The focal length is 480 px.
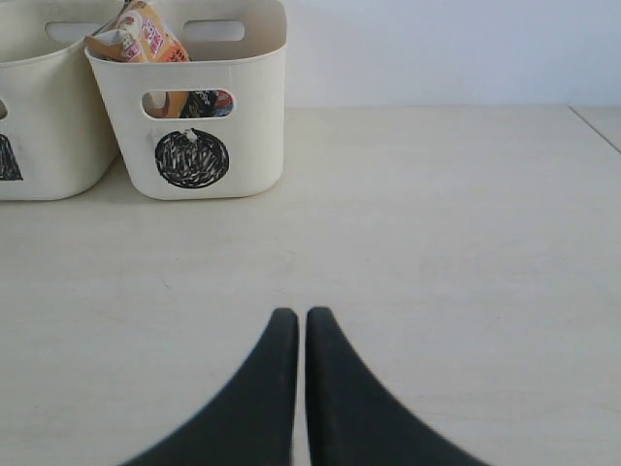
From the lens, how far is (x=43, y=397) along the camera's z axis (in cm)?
30.5

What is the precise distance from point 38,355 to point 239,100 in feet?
0.808

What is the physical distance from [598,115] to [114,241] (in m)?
0.617

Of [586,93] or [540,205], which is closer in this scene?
[540,205]

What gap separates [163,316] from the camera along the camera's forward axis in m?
0.360

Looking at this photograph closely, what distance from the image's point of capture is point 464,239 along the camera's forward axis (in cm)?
42.9

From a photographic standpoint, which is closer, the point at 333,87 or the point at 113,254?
the point at 113,254

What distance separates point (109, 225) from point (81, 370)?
16.5cm

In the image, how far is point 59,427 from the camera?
0.948 ft

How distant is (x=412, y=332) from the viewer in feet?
1.126

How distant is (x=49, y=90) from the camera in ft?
1.372

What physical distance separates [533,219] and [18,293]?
44.8 cm

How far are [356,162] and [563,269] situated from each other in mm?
239

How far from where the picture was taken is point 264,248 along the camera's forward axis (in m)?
0.423

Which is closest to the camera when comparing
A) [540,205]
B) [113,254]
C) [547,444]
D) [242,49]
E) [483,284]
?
[547,444]

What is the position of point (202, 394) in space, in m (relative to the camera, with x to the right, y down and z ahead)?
(-0.068, 0.115, 0.305)

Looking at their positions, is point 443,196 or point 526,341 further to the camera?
point 443,196

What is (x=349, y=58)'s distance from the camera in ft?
2.063

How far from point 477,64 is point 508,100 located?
0.073 m

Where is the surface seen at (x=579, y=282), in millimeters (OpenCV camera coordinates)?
(214, 56, 382)

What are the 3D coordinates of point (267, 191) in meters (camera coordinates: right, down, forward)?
(-0.044, -0.022, 0.497)

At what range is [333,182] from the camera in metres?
0.512

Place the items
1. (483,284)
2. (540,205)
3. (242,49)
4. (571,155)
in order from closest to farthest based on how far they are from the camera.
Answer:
1. (483,284)
2. (540,205)
3. (571,155)
4. (242,49)
